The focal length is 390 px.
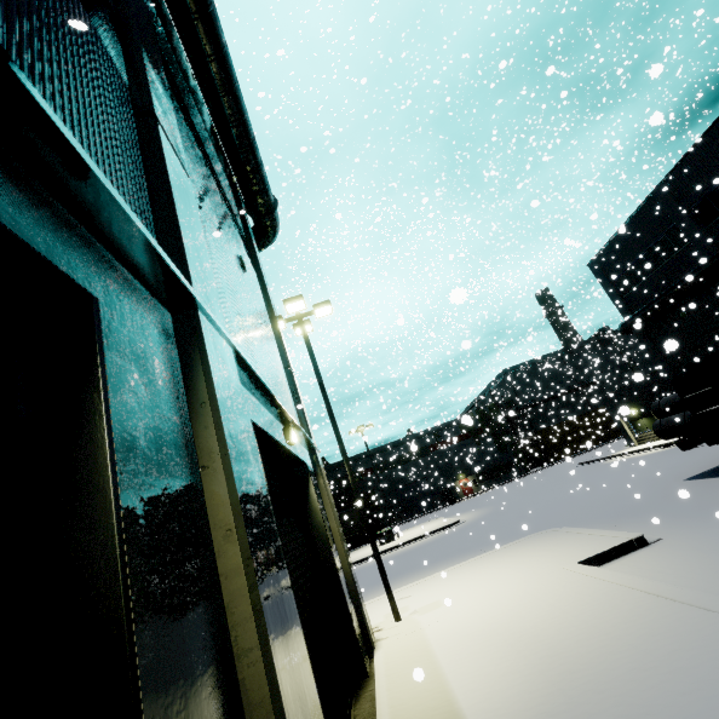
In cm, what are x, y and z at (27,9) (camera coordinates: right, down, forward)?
(-212, -223, 245)

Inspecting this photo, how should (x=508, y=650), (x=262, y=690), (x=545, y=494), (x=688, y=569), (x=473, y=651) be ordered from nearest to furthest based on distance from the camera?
(x=262, y=690) < (x=508, y=650) < (x=473, y=651) < (x=688, y=569) < (x=545, y=494)

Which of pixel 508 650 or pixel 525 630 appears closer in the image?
pixel 508 650

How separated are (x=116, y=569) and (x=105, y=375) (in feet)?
3.01

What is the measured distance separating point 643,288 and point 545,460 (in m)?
39.7

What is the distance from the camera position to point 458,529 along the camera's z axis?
1046 inches

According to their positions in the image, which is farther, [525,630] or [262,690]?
[525,630]

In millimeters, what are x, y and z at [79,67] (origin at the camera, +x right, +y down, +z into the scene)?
(-2198, -2296, 3023)

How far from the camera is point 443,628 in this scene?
872cm

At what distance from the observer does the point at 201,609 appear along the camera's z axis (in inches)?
86.4

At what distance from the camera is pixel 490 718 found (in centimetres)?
502

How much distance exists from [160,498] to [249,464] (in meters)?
1.25

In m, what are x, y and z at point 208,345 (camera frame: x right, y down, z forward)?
(-1.28, -0.12, 3.30)

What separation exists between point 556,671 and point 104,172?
786 centimetres

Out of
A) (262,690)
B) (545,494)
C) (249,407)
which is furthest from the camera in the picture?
(545,494)

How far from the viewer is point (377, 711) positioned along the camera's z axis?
6309mm

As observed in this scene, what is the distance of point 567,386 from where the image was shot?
6239 centimetres

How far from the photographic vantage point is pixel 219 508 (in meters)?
2.70

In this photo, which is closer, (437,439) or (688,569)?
(688,569)

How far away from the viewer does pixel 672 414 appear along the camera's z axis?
1566 cm

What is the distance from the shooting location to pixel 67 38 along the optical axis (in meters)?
2.97

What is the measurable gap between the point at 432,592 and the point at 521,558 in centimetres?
293

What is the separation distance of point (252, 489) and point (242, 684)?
1.23 meters
